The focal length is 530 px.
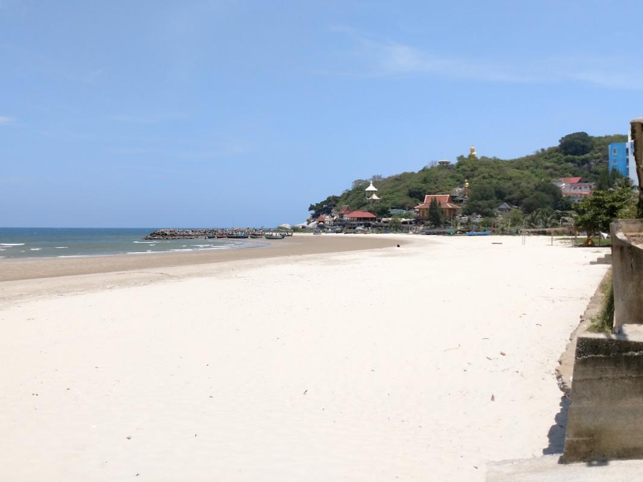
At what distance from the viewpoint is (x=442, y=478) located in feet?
13.3

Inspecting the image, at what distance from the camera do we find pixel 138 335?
869cm

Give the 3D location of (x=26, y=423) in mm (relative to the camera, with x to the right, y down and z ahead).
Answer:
(-2893, 1792, 5159)

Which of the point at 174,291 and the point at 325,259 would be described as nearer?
the point at 174,291

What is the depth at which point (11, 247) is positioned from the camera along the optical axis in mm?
49735

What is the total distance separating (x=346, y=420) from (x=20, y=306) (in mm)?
9757

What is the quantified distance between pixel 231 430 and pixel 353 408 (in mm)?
1266

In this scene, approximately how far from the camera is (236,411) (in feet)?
17.8

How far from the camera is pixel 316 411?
540 centimetres

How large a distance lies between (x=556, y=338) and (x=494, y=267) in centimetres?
1144

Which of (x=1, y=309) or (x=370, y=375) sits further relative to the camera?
(x=1, y=309)

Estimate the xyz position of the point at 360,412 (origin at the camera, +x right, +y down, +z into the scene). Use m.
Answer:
(0.39, 1.72, 5.37)

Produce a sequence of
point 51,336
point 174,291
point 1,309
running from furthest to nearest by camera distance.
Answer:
point 174,291
point 1,309
point 51,336

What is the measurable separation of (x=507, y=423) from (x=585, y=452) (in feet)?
4.88

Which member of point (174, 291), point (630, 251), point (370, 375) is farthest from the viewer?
point (174, 291)

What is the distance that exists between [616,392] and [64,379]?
5.86 metres

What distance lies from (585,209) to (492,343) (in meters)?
29.9

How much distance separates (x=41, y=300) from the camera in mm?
13075

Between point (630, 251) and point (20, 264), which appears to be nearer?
point (630, 251)

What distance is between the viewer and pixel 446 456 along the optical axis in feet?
14.4

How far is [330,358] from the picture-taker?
716cm

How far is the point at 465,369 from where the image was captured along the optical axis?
6.54 meters

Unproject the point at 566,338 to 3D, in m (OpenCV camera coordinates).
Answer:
(3.57, 1.42, 7.86)
